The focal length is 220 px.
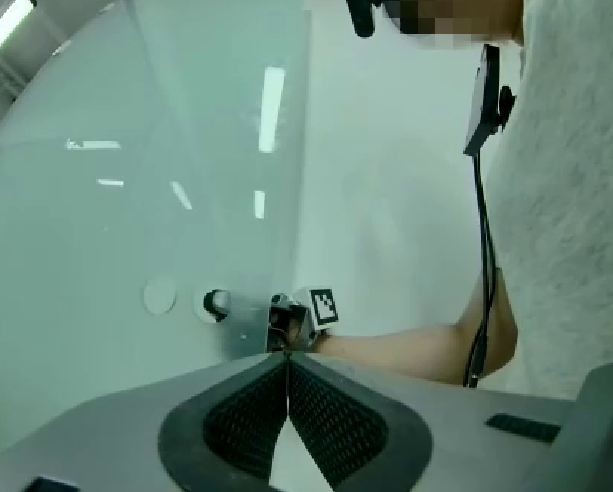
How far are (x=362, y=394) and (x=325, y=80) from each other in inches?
29.77

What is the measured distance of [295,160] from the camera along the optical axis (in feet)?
1.664

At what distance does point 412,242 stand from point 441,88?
1.779 feet

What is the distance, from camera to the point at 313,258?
452 millimetres

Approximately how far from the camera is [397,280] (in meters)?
0.440

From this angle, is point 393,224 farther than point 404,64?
No

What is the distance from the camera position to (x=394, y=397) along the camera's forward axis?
68mm

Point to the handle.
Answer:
(215, 303)

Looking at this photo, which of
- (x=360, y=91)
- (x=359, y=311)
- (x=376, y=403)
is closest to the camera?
(x=376, y=403)

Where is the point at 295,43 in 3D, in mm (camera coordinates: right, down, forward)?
(-25, -728, 640)

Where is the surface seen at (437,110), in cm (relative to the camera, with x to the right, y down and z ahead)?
(38.3, -38.6, 54.3)

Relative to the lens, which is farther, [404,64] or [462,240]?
[404,64]

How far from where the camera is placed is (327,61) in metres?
0.616

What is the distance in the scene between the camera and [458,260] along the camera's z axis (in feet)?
1.454

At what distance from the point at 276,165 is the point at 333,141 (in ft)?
0.515

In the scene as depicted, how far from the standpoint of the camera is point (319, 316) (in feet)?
0.981

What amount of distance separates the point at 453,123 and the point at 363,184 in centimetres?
35.5

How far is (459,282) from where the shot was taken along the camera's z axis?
432mm
